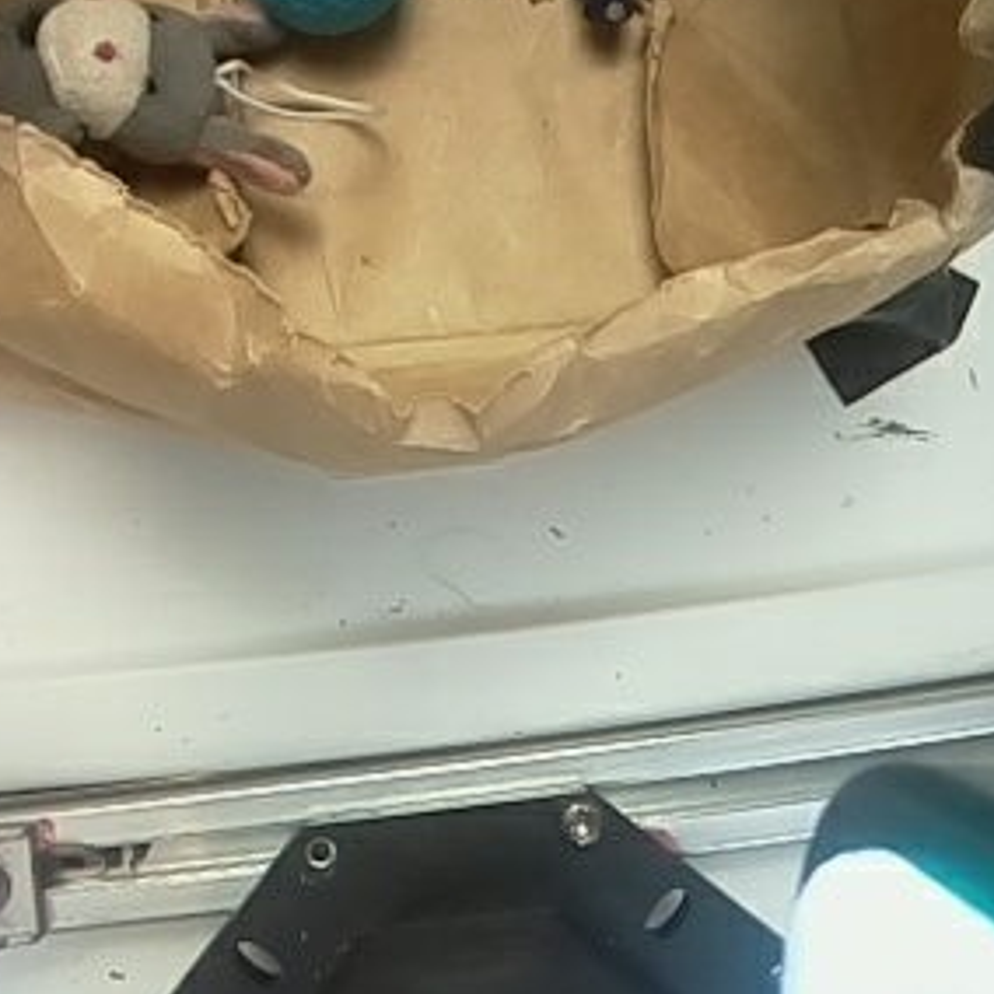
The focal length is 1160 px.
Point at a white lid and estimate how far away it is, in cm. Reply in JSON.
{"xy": [428, 561], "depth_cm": 28.0}
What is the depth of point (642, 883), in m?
0.261
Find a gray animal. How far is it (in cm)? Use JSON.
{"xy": [131, 71], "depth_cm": 25.0}
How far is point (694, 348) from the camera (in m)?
0.162
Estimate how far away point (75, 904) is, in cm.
27.8
